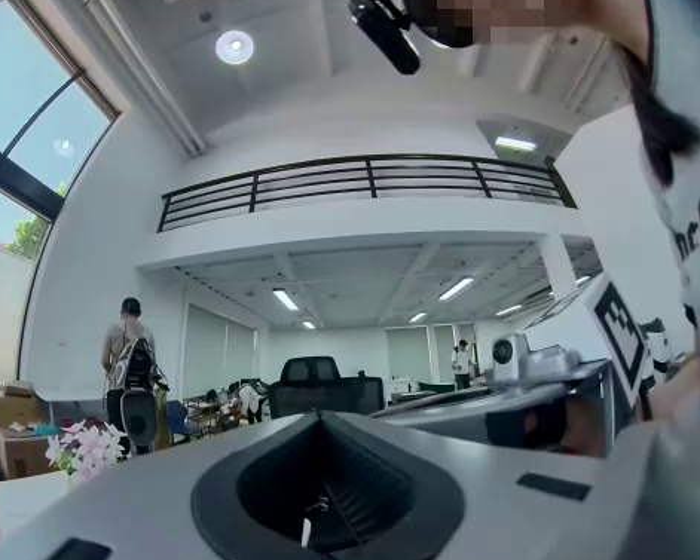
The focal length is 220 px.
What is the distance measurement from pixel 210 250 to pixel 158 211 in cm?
150.9

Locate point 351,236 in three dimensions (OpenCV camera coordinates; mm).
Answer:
(17, -423, 2200)

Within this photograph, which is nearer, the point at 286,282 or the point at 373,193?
the point at 373,193

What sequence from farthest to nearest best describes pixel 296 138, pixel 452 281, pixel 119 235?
pixel 452 281 → pixel 296 138 → pixel 119 235

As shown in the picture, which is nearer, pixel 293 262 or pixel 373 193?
pixel 373 193

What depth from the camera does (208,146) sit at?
3.096m

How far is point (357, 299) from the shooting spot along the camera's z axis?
4.777 m

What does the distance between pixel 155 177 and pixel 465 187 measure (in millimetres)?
4289

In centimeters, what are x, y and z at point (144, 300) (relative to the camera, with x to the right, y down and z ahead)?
(-266.3, 20.2, 221.3)

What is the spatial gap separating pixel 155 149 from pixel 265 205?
2.153 metres

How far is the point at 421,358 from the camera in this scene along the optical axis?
5308 millimetres

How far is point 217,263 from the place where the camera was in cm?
288.6

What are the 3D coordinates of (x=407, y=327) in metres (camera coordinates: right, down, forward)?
(1.488, 1.184, 5.585)

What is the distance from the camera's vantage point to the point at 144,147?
7.307 ft

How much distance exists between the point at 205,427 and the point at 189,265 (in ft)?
8.294

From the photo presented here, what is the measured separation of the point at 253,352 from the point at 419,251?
4.616 meters

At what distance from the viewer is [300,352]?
17.130ft

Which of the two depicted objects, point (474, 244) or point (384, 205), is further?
point (474, 244)

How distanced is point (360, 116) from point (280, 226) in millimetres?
2398

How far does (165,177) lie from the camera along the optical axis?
2.680 meters

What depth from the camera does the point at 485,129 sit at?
3626mm

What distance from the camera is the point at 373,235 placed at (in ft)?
7.286

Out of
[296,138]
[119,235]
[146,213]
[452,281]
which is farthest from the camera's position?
[452,281]
